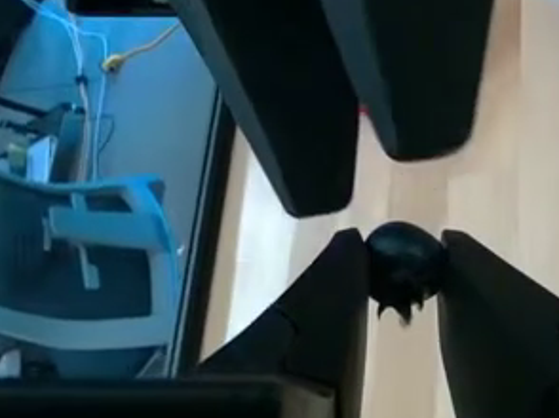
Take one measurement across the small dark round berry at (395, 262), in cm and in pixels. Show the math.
Physical size ≈ 1.4 cm
Edges: (368, 236), (430, 297)
Apparent size = √((430 - 368)² + (297 - 236)²) = 87 px
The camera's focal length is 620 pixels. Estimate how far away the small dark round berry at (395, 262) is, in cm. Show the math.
Distance = focal length · physical size / apparent size = 620 · 1.4 / 87 = 10.0 cm
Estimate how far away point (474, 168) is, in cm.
36.2
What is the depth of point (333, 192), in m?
0.107
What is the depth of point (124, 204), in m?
1.484
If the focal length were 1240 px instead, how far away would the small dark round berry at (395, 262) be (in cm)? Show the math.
Distance = focal length · physical size / apparent size = 1240 · 1.4 / 87 = 20.0 cm
